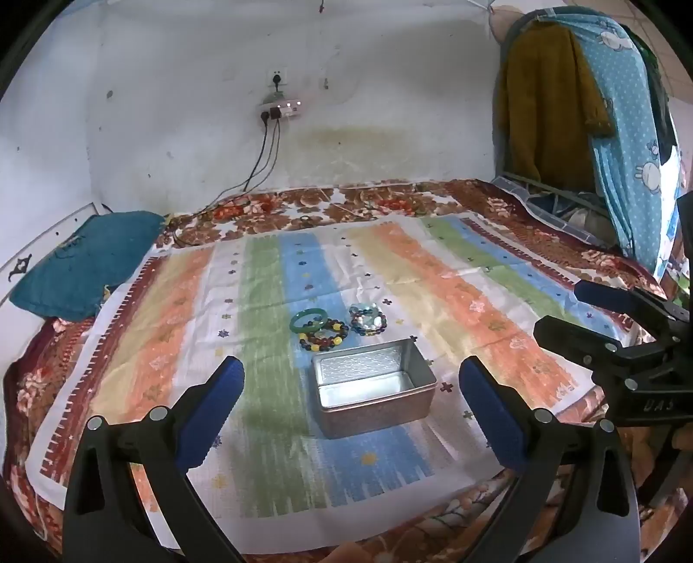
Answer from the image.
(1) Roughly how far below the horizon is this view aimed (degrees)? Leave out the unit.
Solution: 31
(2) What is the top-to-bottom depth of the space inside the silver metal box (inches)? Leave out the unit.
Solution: 2.5
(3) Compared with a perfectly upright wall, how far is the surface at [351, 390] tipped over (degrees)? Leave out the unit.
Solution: 89
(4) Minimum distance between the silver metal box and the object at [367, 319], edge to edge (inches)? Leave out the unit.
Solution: 3.7
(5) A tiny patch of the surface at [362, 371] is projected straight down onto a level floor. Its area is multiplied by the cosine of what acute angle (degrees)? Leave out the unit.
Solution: 84
